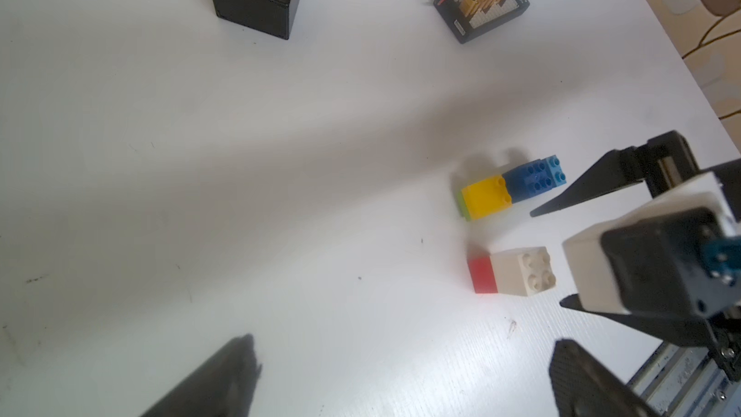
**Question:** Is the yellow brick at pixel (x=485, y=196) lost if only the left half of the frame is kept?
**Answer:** yes

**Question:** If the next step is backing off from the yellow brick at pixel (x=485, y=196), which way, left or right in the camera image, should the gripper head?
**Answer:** left

